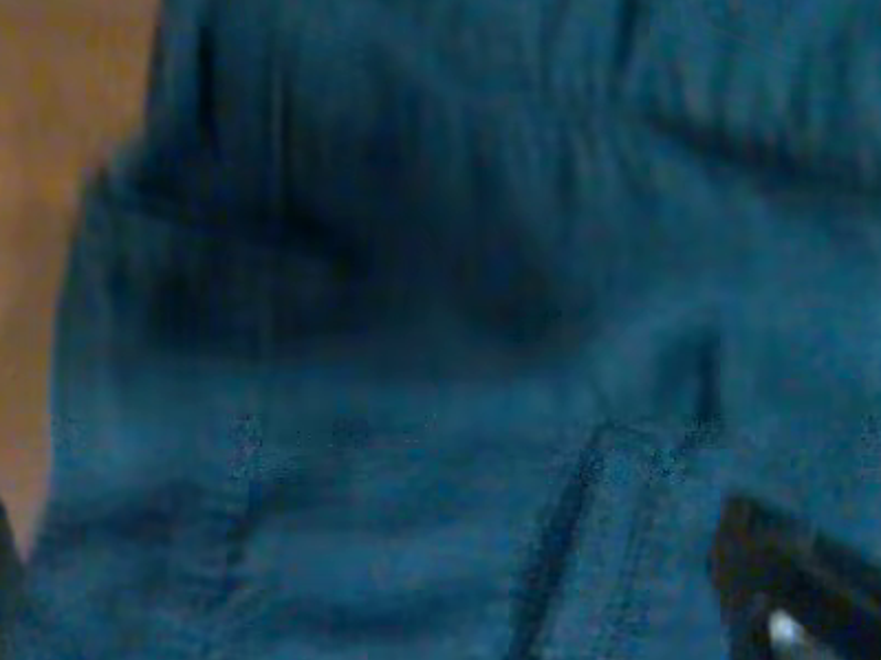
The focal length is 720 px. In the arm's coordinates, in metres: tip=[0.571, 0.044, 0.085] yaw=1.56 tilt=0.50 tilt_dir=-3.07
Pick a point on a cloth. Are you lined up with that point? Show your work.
Cloth: at (547, 282)
Going straight down, the gripper lands at: (380, 428)
Offset right in the image ≈ 0.043 m
Offset up in the image ≈ 0.037 m
Image right, in the arm's axes = (cos(yaw), sin(yaw)) = (cos(1.56), sin(1.56)) = (0.011, 1.000)
Image up, in the arm's axes = (-sin(yaw), cos(yaw)) = (-1.000, 0.011)
Move = offset right × image right + offset up × image up = 0.043 × (0.011, 1.000) + 0.037 × (-1.000, 0.011) = (-0.037, 0.043) m
Target = tip + move = (0.571, 0.044) + (-0.037, 0.043) = (0.534, 0.087) m
Length of the move = √((-0.037)² + 0.043²) = 0.057 m
Lined up (within 0.02 m)? 0.057 ≥ 0.02, so no
